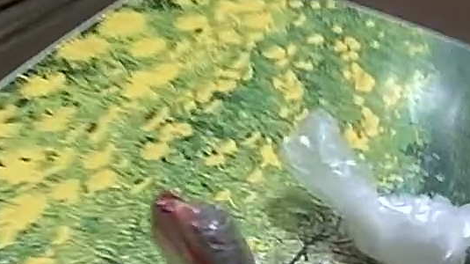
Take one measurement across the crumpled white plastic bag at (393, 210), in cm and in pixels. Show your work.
Physical size ~ 8.9 cm
Opposite edges: (281, 151), (469, 250)
Size in the image = sqrt((469 - 281)**2 + (250 - 151)**2) = 212 px
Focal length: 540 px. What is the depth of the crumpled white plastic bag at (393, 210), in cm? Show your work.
Distance from the camera = focal length * physical size / size in the image = 540 * 8.9 / 212 = 22.7 cm
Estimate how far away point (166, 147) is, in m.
0.263
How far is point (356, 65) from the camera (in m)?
0.358
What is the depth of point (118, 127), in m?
0.270
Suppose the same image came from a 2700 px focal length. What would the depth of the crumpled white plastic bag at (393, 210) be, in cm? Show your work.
Distance from the camera = focal length * physical size / size in the image = 2700 * 8.9 / 212 = 113.3 cm
